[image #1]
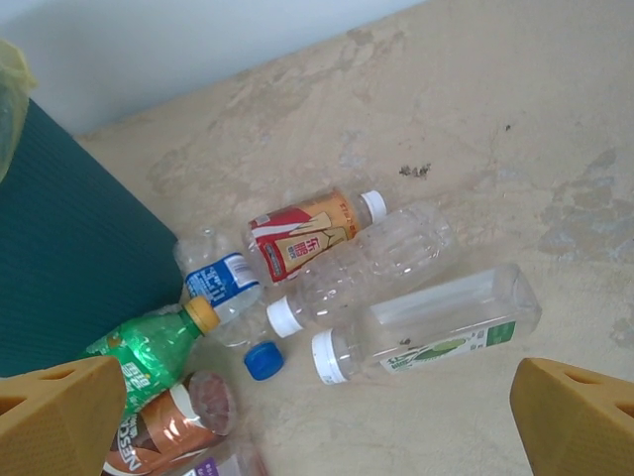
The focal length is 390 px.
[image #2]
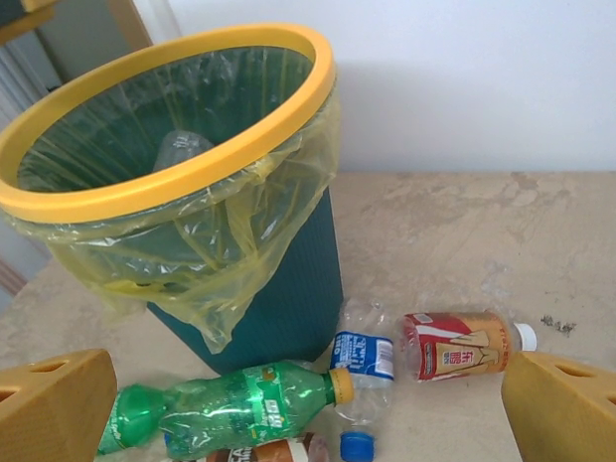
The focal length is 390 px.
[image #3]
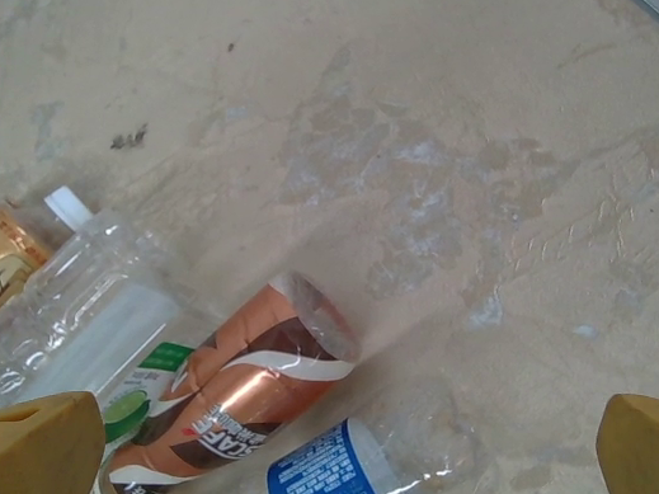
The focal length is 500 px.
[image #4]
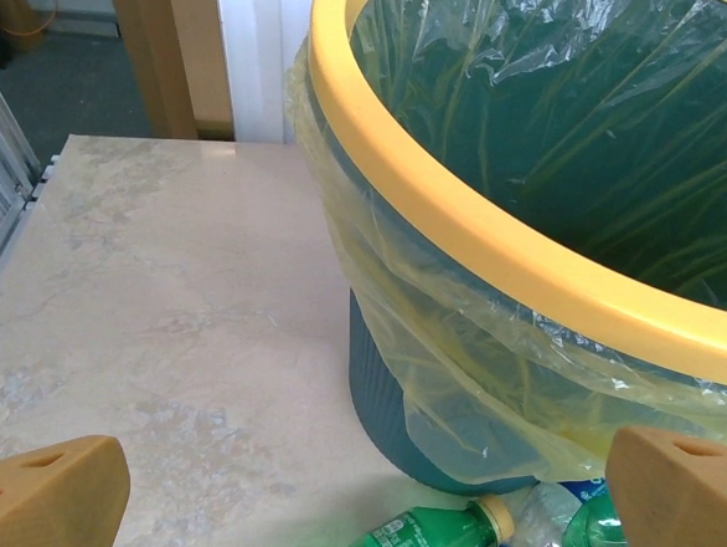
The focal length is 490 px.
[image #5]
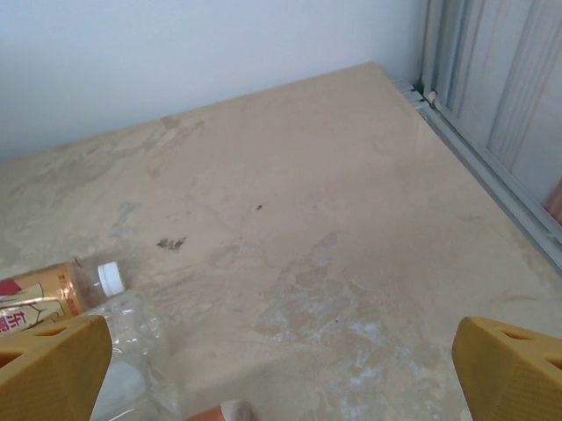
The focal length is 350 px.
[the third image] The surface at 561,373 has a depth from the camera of 9.3 inches.
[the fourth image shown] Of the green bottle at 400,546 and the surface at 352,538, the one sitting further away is the surface at 352,538.
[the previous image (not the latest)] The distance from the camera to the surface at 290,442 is 15.1 inches.
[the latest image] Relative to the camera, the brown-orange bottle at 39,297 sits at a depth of 11.0 inches.
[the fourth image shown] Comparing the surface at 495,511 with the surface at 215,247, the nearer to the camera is the surface at 495,511.
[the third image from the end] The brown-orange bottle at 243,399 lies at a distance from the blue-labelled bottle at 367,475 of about 2.5 inches.
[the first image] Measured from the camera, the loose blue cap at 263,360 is 12.8 inches away.
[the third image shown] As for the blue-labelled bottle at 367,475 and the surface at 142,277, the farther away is the surface at 142,277.
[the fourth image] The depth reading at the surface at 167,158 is 22.2 inches.
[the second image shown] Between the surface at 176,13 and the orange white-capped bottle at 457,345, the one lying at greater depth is the surface at 176,13.
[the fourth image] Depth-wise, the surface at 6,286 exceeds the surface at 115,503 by 13.8 inches.
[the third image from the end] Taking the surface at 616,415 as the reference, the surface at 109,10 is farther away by 13.1 inches.
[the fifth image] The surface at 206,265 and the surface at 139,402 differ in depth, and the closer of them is the surface at 139,402.
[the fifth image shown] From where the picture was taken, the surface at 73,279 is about 11.5 inches away.
